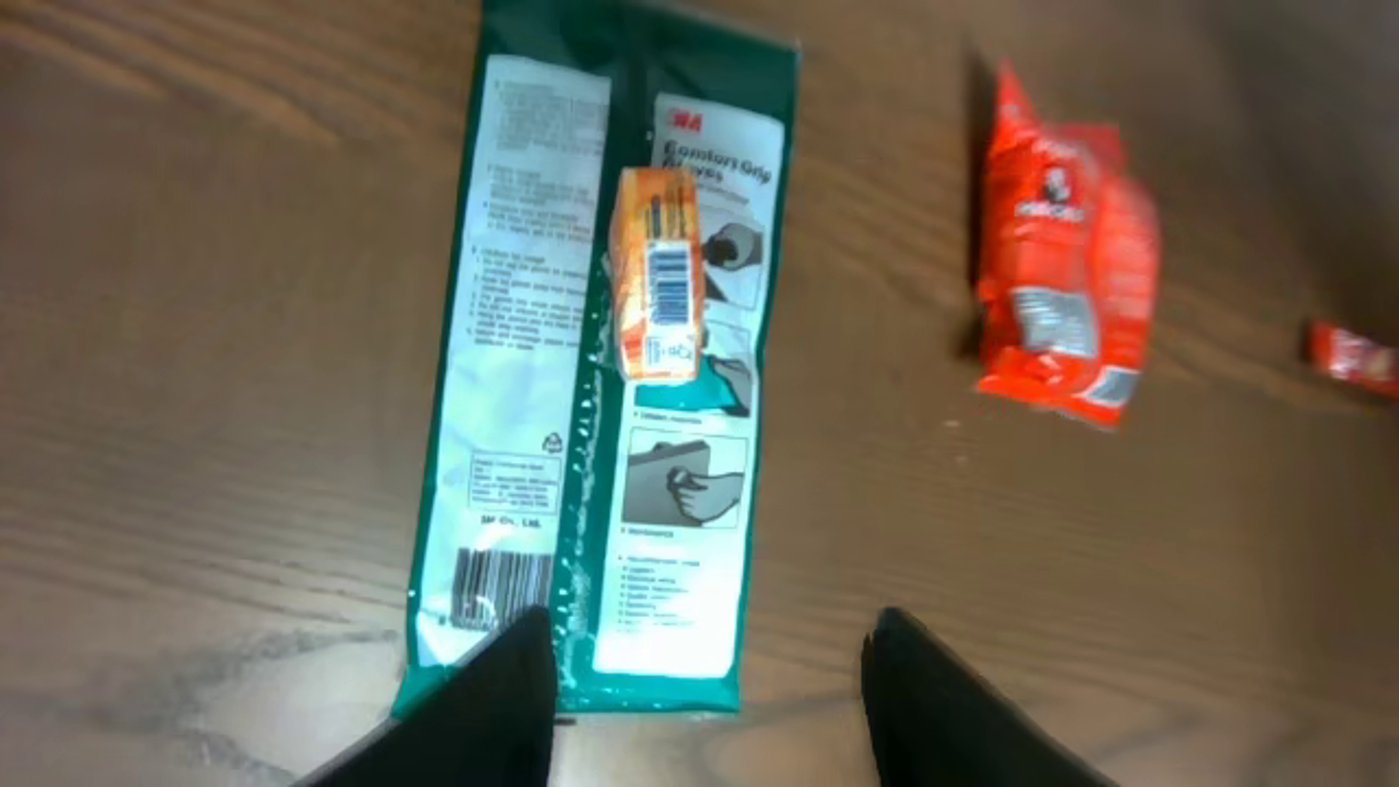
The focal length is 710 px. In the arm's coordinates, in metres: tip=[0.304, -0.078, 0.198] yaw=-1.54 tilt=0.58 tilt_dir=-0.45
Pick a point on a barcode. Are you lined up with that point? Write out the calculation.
Barcode: pixel (503, 578)
Spot straight below the gripper: (555, 502)
Offset right in the picture ≈ -0.019 m
Offset up in the picture ≈ -0.029 m
Picture right, in the arm's axes = (cos(yaw), sin(yaw)) = (cos(-1.54), sin(-1.54)) = (0.031, -1.000)
Picture up, in the arm's axes = (-sin(yaw), cos(yaw)) = (1.000, 0.031)
Move = offset right × picture right + offset up × picture up = -0.019 × (0.031, -1.000) + (-0.029) × (1.000, 0.031) = (-0.030, 0.018) m
Target = tip + move = (0.304, -0.078) + (-0.030, 0.018) = (0.274, -0.060) m
Length of the move = √((-0.030)² + 0.018²) = 0.035 m
Lined up (within 0.02 m)? 0.035 ≥ 0.02, so no
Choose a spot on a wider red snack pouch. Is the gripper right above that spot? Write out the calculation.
Wider red snack pouch: pixel (1072, 248)
Spot straight below the gripper: (555, 502)
Offset right in the picture ≈ 0.224 m
Offset up in the picture ≈ 0.113 m
Picture right, in the arm's axes = (cos(yaw), sin(yaw)) = (cos(-1.54), sin(-1.54)) = (0.031, -1.000)
Picture up, in the arm's axes = (-sin(yaw), cos(yaw)) = (1.000, 0.031)
Move = offset right × picture right + offset up × picture up = 0.224 × (0.031, -1.000) + 0.113 × (1.000, 0.031) = (0.120, -0.220) m
Target = tip + move = (0.304, -0.078) + (0.120, -0.220) = (0.424, -0.298) m
Length of the move = √(0.120² + (-0.220)²) = 0.251 m
Lined up (within 0.02 m)? 0.251 ≥ 0.02, so no
